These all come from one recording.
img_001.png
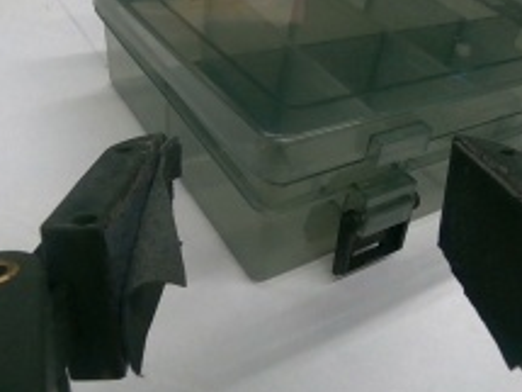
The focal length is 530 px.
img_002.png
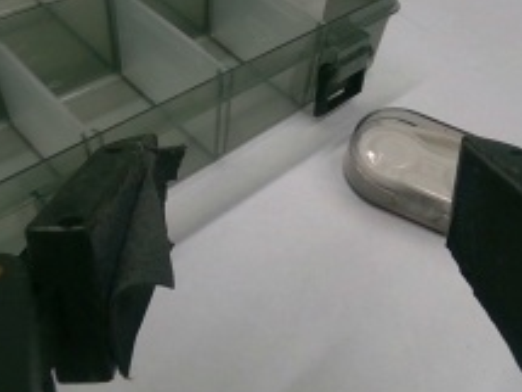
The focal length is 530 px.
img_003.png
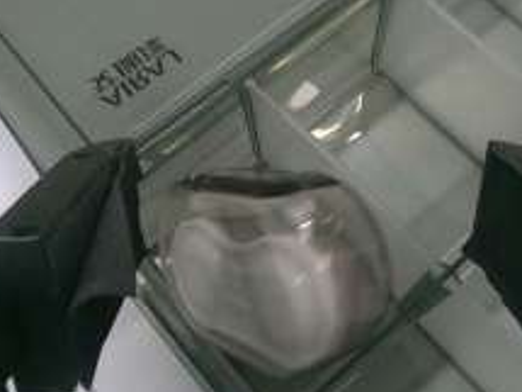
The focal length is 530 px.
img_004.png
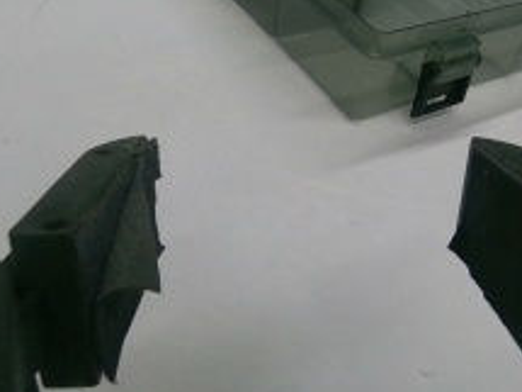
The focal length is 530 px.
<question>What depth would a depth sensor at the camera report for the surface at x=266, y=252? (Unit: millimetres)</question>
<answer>Around 166 mm</answer>
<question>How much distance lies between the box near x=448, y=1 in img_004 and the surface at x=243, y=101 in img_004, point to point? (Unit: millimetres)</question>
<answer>Around 91 mm</answer>
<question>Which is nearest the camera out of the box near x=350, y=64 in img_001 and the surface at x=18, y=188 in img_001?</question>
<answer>The surface at x=18, y=188 in img_001</answer>
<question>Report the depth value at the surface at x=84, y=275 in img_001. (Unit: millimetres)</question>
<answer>Around 76 mm</answer>
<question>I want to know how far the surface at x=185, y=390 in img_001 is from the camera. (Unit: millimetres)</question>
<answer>Around 134 mm</answer>
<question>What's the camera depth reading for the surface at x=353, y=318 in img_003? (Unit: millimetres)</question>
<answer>Around 107 mm</answer>
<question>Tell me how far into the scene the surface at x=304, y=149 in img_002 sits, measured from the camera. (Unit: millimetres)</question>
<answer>Around 212 mm</answer>
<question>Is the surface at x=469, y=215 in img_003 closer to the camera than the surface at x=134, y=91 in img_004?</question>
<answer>Yes</answer>
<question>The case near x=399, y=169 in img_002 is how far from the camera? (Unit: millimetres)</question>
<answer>Around 187 mm</answer>
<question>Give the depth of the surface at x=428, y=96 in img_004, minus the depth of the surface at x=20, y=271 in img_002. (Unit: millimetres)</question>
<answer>137 mm</answer>
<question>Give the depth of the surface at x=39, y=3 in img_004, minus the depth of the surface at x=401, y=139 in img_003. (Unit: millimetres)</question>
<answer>83 mm</answer>
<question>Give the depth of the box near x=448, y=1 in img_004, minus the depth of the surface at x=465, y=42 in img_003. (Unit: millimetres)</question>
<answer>82 mm</answer>
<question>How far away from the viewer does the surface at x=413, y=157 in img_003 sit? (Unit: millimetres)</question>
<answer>Around 159 mm</answer>
